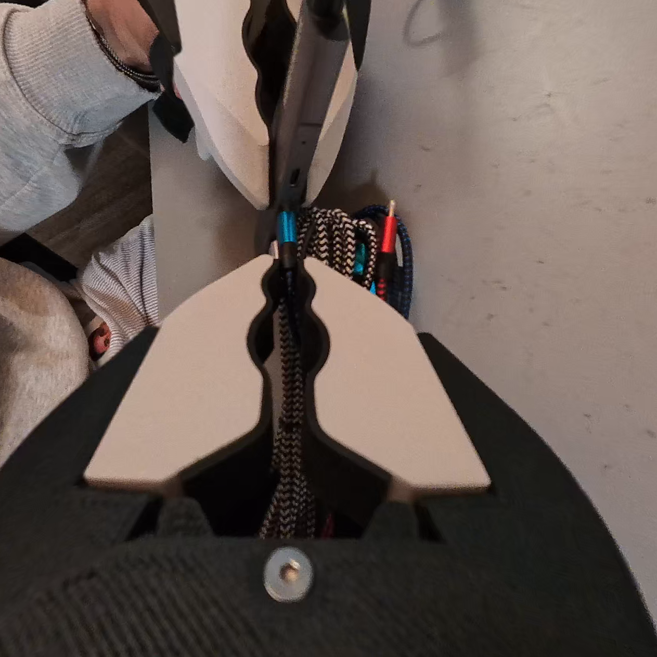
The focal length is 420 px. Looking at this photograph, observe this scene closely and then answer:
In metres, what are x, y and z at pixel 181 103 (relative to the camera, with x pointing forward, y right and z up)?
(0.176, -0.068, 0.104)

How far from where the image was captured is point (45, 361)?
1.051 ft

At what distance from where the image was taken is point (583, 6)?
161mm

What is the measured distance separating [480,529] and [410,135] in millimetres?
164

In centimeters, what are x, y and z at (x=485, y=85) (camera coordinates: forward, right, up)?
(17.2, 6.5, 10.3)

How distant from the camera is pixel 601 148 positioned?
0.491 ft

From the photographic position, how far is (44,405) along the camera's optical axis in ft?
1.004

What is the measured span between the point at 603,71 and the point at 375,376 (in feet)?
0.503

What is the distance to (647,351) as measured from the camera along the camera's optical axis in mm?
135

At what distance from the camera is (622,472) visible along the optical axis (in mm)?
133

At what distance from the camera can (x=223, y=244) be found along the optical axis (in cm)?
21.7

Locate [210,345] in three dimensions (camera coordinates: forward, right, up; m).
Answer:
(0.090, -0.026, -0.003)

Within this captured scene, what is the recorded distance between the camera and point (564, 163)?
0.154m

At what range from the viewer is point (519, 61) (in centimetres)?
16.8

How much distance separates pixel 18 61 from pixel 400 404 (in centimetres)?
30.7
